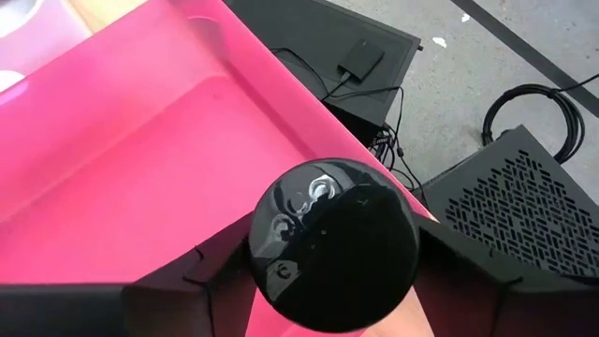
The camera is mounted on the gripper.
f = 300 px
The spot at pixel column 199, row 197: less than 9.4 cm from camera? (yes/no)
No

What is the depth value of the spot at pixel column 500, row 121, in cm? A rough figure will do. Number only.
111

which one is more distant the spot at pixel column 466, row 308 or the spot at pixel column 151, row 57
spot at pixel column 151, row 57

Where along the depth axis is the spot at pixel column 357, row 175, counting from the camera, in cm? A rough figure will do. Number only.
8

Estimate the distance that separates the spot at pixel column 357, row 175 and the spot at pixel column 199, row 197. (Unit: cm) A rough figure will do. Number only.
15

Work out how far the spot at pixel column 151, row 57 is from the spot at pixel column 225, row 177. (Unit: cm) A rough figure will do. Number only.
9

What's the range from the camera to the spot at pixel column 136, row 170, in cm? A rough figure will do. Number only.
20

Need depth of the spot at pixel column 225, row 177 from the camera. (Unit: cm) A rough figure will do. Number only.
20

